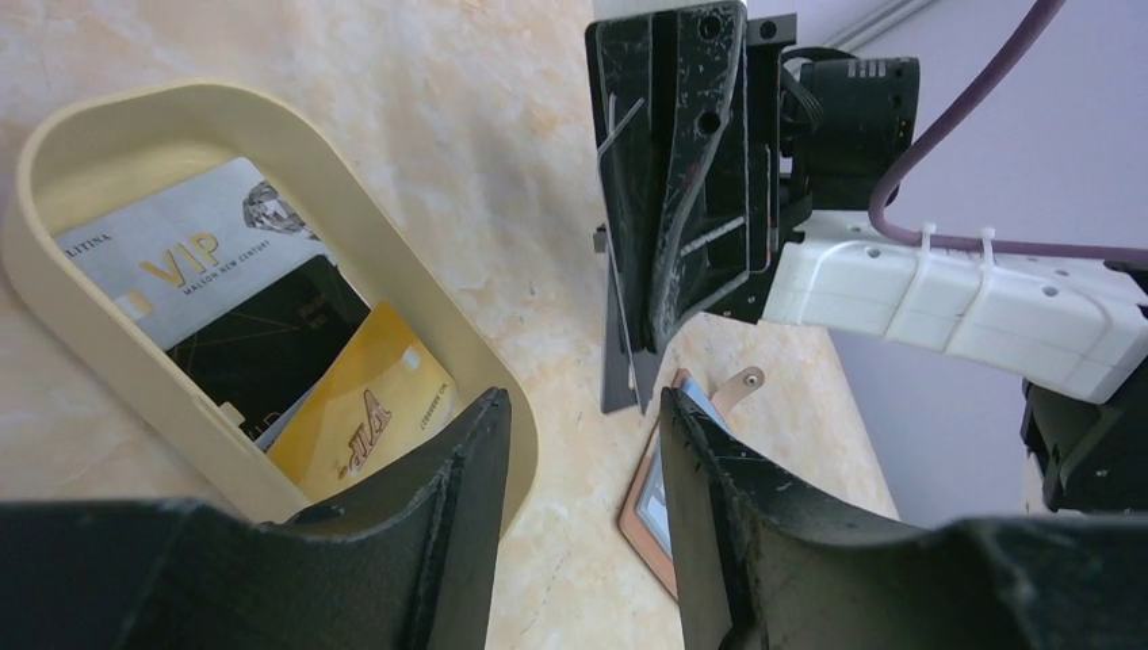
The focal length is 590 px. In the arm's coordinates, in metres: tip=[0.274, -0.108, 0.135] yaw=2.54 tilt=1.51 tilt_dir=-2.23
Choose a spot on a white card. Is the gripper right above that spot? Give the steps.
White card: at (176, 264)
Where the gripper would land: (352, 509)
Offset right in the picture ~ -0.088 m
Offset up in the picture ~ 0.057 m
Picture right, in the arm's axes = (cos(yaw), sin(yaw)) = (cos(2.54), sin(2.54)) = (-0.824, 0.566)
Picture up, in the arm's axes = (-sin(yaw), cos(yaw)) = (-0.566, -0.824)
Move = offset right * picture right + offset up * picture up = -0.088 * (-0.824, 0.566) + 0.057 * (-0.566, -0.824) = (0.040, -0.097) m
New position = tip + move = (0.274, -0.108) + (0.040, -0.097) = (0.314, -0.205) m
Distance to move = sqrt(0.040**2 + (-0.097)**2) = 0.105 m
Lined up (within 0.02 m)? 0.105 >= 0.02, so no
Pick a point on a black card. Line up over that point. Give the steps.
Black card: at (257, 339)
Where the gripper would land: (352, 509)
Offset right in the picture ~ -0.056 m
Offset up in the picture ~ 0.043 m
Picture right, in the arm's axes = (cos(yaw), sin(yaw)) = (cos(2.54), sin(2.54)) = (-0.824, 0.566)
Picture up, in the arm's axes = (-sin(yaw), cos(yaw)) = (-0.566, -0.824)
Move = offset right * picture right + offset up * picture up = -0.056 * (-0.824, 0.566) + 0.043 * (-0.566, -0.824) = (0.022, -0.067) m
New position = tip + move = (0.274, -0.108) + (0.022, -0.067) = (0.296, -0.175) m
Distance to move = sqrt(0.022**2 + (-0.067)**2) = 0.071 m
Already lined up (within 0.02 m)? 0.071 >= 0.02, so no
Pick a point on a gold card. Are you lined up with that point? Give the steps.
Gold card: at (359, 420)
Where the gripper would land: (352, 509)
Offset right in the picture ~ -0.015 m
Offset up in the picture ~ 0.025 m
Picture right, in the arm's axes = (cos(yaw), sin(yaw)) = (cos(2.54), sin(2.54)) = (-0.824, 0.566)
Picture up, in the arm's axes = (-sin(yaw), cos(yaw)) = (-0.566, -0.824)
Move = offset right * picture right + offset up * picture up = -0.015 * (-0.824, 0.566) + 0.025 * (-0.566, -0.824) = (-0.002, -0.029) m
New position = tip + move = (0.274, -0.108) + (-0.002, -0.029) = (0.272, -0.137) m
Distance to move = sqrt((-0.002)**2 + (-0.029)**2) = 0.029 m
Lined up (within 0.02 m)? 0.029 >= 0.02, so no
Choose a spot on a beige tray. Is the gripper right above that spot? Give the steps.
Beige tray: at (176, 106)
Where the gripper would land: (352, 509)
Offset right in the picture ~ -0.109 m
Offset up in the picture ~ 0.097 m
Picture right, in the arm's axes = (cos(yaw), sin(yaw)) = (cos(2.54), sin(2.54)) = (-0.824, 0.566)
Picture up, in the arm's axes = (-sin(yaw), cos(yaw)) = (-0.566, -0.824)
Move = offset right * picture right + offset up * picture up = -0.109 * (-0.824, 0.566) + 0.097 * (-0.566, -0.824) = (0.035, -0.142) m
New position = tip + move = (0.274, -0.108) + (0.035, -0.142) = (0.309, -0.250) m
Distance to move = sqrt(0.035**2 + (-0.142)**2) = 0.146 m
Lined up (within 0.02 m)? 0.146 >= 0.02, so no
